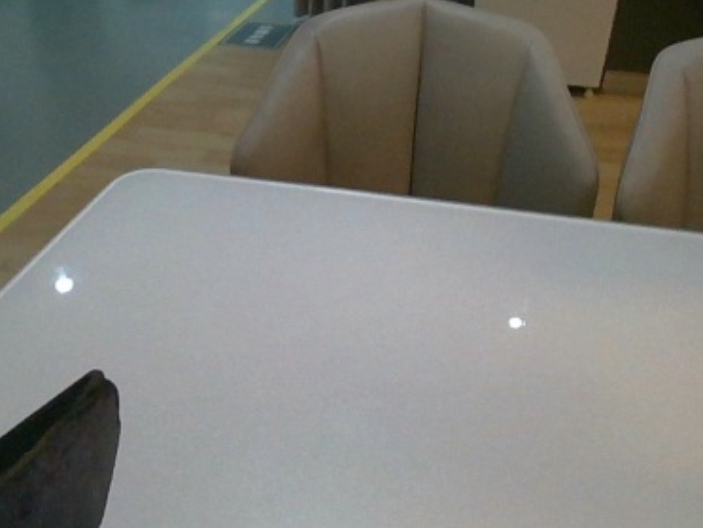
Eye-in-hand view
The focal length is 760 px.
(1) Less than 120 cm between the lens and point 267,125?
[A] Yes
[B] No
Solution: [A] Yes
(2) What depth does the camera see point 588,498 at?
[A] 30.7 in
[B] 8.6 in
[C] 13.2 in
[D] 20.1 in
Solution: [D] 20.1 in
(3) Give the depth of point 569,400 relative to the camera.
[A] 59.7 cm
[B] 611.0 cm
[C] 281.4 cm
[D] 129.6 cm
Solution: [A] 59.7 cm
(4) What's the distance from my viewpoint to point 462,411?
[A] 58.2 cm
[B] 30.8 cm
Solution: [A] 58.2 cm
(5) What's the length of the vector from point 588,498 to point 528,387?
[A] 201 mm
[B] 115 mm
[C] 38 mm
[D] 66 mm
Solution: [B] 115 mm
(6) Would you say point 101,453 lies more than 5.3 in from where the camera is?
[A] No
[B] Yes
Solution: [A] No
